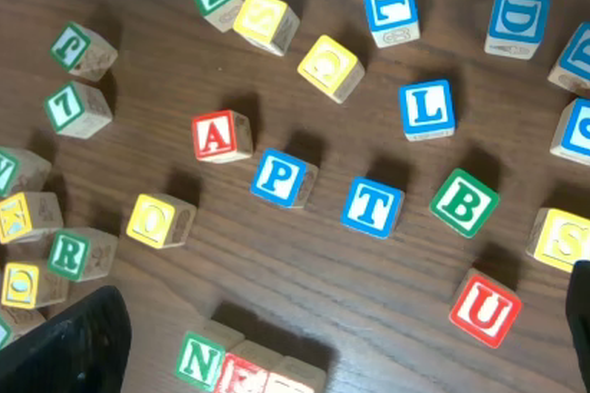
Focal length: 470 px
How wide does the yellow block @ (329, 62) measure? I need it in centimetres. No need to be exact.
3 cm.
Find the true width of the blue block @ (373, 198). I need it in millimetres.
31 mm.
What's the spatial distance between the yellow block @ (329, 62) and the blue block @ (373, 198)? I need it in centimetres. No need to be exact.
9 cm.
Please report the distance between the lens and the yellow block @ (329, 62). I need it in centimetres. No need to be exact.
30 cm.
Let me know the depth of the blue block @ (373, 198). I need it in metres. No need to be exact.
0.28 m.
